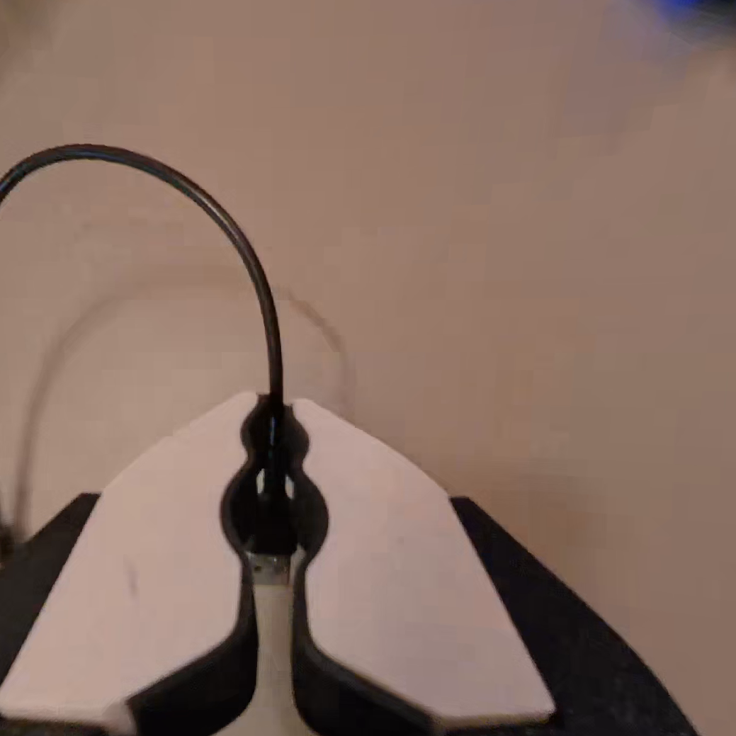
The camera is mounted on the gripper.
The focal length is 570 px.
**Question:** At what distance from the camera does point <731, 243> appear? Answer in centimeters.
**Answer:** 23.7 cm

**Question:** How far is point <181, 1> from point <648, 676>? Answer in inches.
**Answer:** 10.4 in

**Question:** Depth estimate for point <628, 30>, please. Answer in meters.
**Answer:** 0.249 m

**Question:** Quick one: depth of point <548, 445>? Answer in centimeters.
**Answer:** 21.6 cm

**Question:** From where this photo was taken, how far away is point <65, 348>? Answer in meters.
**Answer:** 0.205 m

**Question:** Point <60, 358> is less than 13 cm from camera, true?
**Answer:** no

